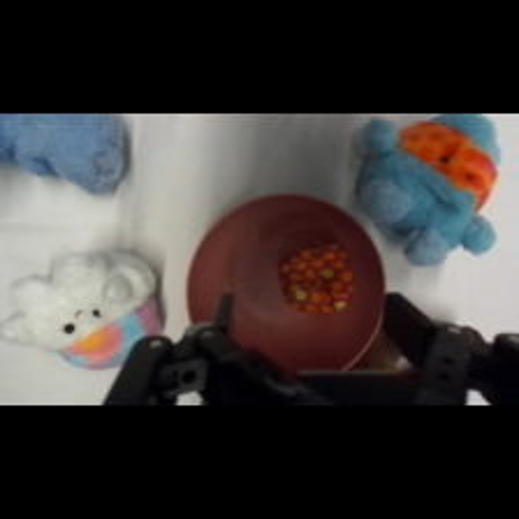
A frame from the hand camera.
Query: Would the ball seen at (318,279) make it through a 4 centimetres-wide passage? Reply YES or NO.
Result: NO.
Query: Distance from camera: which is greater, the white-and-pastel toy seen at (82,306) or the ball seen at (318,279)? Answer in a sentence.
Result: Between the white-and-pastel toy seen at (82,306) and the ball seen at (318,279), the one lying at greater depth is the ball.
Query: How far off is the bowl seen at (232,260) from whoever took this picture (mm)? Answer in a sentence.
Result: From the lens, the bowl seen at (232,260) is about 289 millimetres away.
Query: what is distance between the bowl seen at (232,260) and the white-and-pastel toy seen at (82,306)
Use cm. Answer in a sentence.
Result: The bowl seen at (232,260) and the white-and-pastel toy seen at (82,306) sit about 14.2 centimetres from each other.
